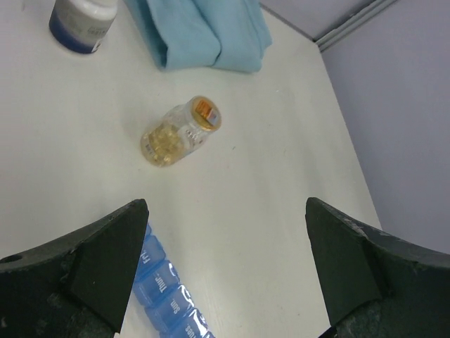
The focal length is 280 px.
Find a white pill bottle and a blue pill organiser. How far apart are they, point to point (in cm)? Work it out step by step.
White pill bottle: pixel (80, 22), depth ~ 26.6 cm
Blue pill organiser: pixel (159, 291), depth ~ 25.4 cm
Difference in the image plane ~ 27.0 cm
Depth difference = 26.6 - 25.4 = 1.2 cm
Distance = sqrt(difference in the image plane**2 + depth difference**2) = sqrt(27.0**2 + 1.2**2) = 27.0 cm
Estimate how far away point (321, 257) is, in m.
0.12
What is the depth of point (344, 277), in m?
0.10
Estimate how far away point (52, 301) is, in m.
0.07
